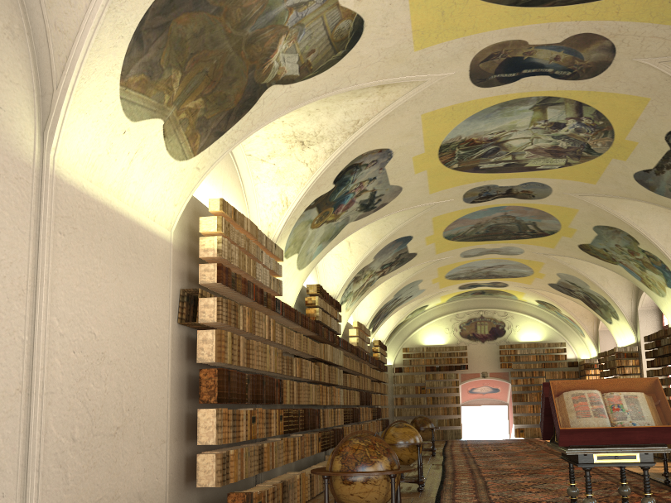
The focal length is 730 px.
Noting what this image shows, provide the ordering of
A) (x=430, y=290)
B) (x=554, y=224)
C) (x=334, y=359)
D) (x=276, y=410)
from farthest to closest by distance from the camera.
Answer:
(x=430, y=290), (x=554, y=224), (x=334, y=359), (x=276, y=410)

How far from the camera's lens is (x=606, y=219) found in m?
21.0

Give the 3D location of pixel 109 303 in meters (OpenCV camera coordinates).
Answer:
(-2.51, 0.58, 8.29)

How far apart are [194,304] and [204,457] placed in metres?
2.36

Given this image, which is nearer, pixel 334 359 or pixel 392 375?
pixel 334 359

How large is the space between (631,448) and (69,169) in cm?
665

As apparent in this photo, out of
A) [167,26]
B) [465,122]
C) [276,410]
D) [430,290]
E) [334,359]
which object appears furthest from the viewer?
[430,290]

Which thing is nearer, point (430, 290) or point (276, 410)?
point (276, 410)

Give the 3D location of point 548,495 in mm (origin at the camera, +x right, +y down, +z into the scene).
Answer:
(3962, 4531, 13312)

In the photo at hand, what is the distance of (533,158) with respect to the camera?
1744cm

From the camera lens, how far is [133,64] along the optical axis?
7.92 metres

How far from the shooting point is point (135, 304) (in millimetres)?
8956

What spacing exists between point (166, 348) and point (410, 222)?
1234cm

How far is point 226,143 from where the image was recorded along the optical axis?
1067 cm

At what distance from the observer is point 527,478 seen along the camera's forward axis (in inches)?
647

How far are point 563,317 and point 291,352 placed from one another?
25.2 m

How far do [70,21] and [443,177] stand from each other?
479 inches

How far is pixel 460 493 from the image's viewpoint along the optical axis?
46.0ft

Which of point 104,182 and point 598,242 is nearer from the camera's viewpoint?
point 104,182

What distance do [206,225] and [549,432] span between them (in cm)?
556

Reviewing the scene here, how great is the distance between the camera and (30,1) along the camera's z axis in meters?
7.14

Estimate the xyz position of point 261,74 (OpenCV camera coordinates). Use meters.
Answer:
(-0.99, -2.38, 10.03)

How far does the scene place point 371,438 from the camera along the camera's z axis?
8.77 metres
